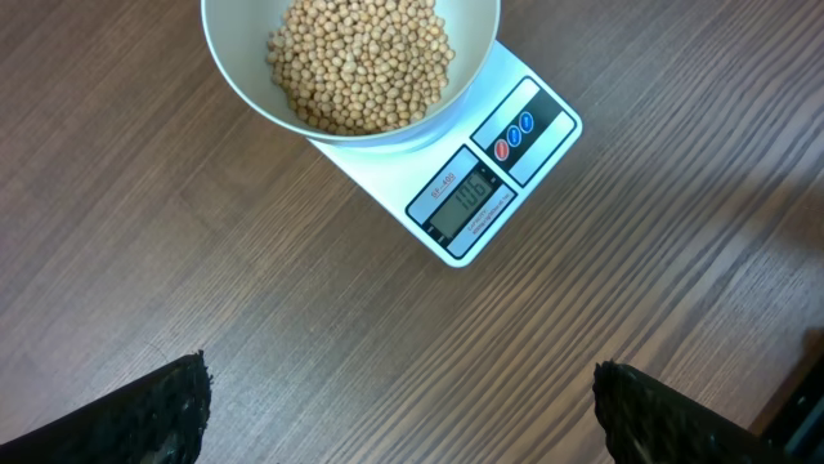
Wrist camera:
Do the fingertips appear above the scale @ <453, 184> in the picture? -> no
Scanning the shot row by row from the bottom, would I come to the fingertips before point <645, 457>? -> no
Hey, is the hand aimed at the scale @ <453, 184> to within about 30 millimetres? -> no
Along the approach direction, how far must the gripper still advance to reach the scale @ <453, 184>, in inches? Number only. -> 8.6
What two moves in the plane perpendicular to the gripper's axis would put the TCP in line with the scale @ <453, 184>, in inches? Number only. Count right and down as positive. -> (1.2, 1.2)
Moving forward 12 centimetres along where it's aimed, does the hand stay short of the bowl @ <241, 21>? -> yes
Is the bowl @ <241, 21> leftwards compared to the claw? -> yes
